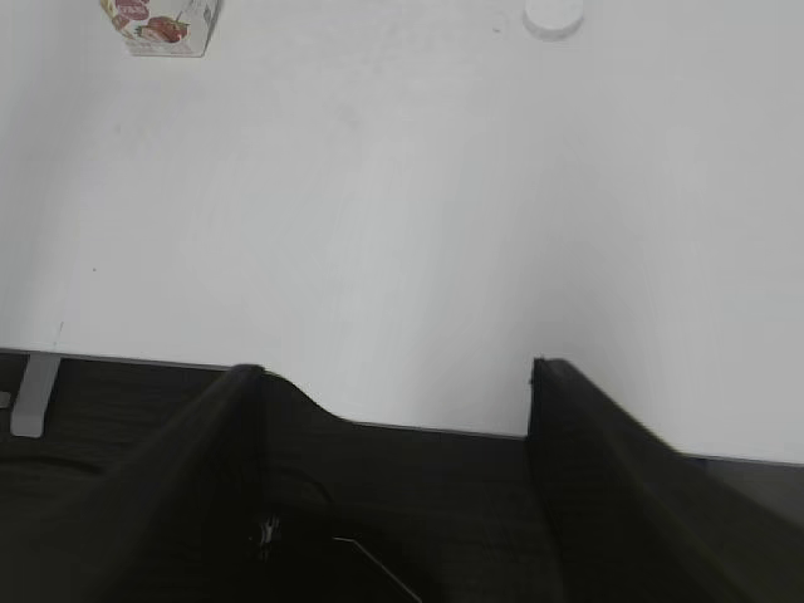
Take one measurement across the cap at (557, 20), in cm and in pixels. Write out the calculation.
Actual span ≈ 3.8 cm
Edge pixels: (523, 20), (582, 20)
Span in pixels = 582 - 523 = 59 px
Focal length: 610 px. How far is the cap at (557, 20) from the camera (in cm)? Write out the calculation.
Distance = focal length × actual span / span in pixels = 610 × 3.8 / 59 = 39.3 cm
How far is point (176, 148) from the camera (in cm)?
40.9
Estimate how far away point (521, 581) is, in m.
0.98
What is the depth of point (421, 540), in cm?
101.2
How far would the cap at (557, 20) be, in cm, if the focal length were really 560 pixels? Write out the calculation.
Distance = focal length × actual span / span in pixels = 560 × 3.8 / 59 = 36.1 cm
